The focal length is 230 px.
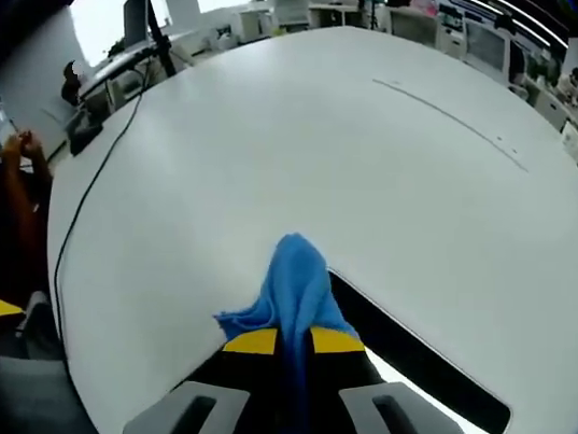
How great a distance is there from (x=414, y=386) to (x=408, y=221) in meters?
0.12

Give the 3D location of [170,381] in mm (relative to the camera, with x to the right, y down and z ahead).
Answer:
(-77, 107, 105)

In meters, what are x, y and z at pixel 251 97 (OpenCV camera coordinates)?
(-0.054, -0.176, 0.297)

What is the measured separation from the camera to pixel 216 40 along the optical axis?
3078 mm

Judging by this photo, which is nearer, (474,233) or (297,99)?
(474,233)

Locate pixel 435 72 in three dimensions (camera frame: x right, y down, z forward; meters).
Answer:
(0.352, -0.350, 0.379)

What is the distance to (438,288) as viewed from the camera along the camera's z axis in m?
0.13

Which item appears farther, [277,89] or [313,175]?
[277,89]

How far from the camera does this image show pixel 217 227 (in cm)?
17.1

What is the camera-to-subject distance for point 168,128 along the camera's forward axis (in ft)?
0.90

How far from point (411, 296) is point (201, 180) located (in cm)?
20.0

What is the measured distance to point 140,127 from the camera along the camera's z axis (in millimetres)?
299

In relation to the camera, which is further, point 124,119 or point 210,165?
point 124,119

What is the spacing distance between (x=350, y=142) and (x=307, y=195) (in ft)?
0.28

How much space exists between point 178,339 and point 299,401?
92 mm

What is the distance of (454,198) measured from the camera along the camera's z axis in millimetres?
171

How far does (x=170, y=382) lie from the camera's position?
0.10 meters

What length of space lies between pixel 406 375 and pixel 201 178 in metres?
0.23

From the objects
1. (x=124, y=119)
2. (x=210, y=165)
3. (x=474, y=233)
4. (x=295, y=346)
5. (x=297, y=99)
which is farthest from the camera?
(x=124, y=119)

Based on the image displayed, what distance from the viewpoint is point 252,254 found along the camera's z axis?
0.511 feet

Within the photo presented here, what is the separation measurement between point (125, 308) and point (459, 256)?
0.873 feet

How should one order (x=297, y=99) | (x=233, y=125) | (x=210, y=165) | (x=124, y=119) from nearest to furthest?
1. (x=210, y=165)
2. (x=233, y=125)
3. (x=297, y=99)
4. (x=124, y=119)

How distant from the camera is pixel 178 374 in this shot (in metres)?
0.11
